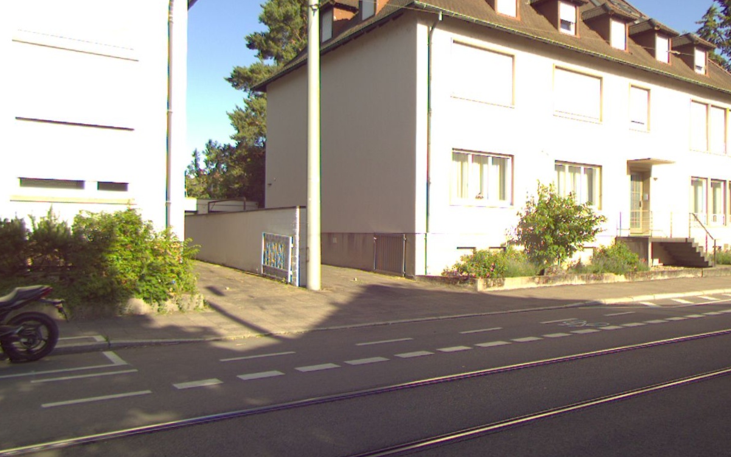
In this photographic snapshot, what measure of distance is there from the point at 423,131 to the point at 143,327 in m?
10.0

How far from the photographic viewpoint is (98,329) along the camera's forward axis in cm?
942

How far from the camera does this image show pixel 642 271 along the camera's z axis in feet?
64.4

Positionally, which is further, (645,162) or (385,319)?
(645,162)

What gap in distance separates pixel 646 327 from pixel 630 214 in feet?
49.4

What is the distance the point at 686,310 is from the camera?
38.2 ft

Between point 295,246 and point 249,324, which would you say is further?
point 295,246

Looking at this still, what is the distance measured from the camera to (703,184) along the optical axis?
2525 centimetres

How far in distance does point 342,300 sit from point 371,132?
290 inches

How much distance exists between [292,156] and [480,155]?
808 centimetres

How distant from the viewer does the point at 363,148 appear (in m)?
19.2

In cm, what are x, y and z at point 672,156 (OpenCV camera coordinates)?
(1261, -284, 2398)

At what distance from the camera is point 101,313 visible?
35.2 feet

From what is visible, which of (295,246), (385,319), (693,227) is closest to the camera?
(385,319)

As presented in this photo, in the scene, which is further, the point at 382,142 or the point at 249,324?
the point at 382,142

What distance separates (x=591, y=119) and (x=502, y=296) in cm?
999

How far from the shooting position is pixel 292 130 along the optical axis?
23795 mm

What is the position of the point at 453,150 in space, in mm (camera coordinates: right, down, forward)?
(2735, -2314, 18390)

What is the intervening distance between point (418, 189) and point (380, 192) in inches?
64.8

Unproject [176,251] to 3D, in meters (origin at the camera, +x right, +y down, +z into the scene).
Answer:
(-3.70, 0.43, 11.91)

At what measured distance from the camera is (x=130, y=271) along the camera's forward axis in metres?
11.2

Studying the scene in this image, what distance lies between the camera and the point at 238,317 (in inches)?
430

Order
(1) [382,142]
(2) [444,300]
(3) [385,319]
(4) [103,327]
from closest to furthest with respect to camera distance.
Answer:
(4) [103,327], (3) [385,319], (2) [444,300], (1) [382,142]
